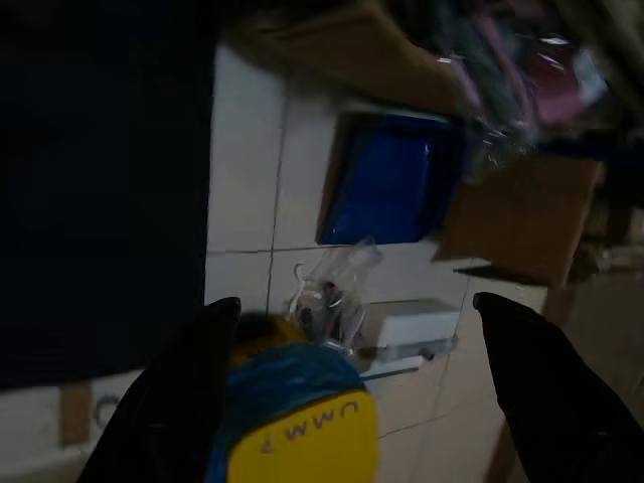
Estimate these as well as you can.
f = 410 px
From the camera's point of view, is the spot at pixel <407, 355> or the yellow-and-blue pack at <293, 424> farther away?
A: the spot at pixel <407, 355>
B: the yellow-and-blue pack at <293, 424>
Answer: A
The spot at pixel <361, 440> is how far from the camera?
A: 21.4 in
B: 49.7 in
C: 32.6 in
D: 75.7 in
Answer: A
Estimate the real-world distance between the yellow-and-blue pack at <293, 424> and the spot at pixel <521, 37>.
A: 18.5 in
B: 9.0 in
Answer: A
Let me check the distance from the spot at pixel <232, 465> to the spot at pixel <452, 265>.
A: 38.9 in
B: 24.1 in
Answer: B
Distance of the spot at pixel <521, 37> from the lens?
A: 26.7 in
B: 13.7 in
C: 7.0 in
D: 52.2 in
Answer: B
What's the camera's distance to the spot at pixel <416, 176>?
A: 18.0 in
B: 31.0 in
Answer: B
